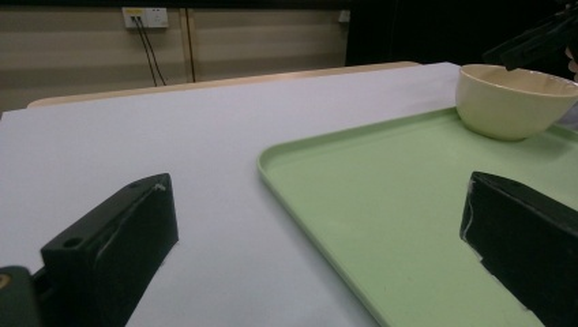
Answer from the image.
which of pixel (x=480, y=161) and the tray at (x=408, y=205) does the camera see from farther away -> pixel (x=480, y=161)
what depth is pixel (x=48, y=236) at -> about 19.7 centimetres
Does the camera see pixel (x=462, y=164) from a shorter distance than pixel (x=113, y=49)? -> yes
